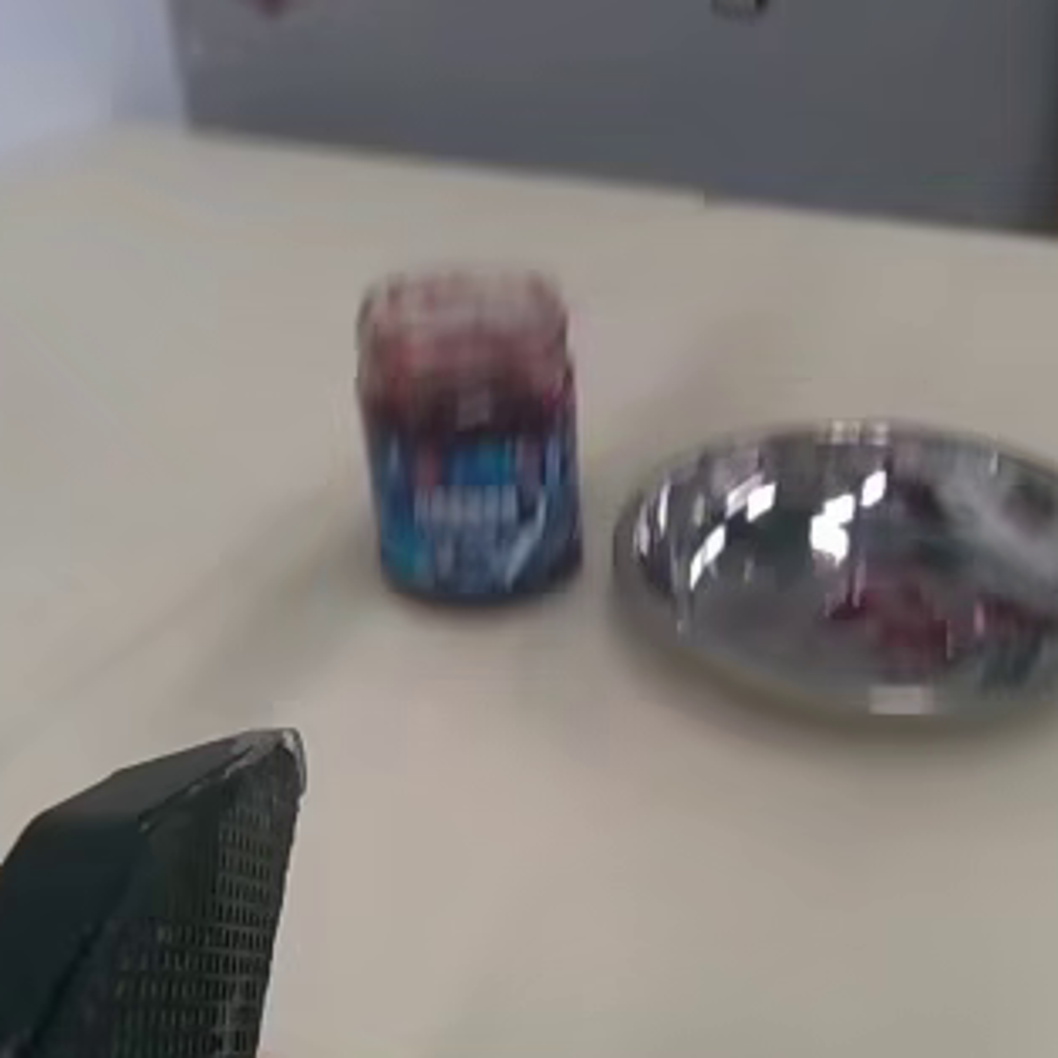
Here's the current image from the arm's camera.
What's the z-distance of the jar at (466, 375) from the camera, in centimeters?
32.7 cm.
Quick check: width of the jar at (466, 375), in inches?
Something like 2.1 in.
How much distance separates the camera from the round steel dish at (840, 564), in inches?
That's 14.6 in.
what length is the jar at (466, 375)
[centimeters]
I'd guess 8.6 cm.
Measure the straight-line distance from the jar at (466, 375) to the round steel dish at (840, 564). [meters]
My estimate is 0.116 m.
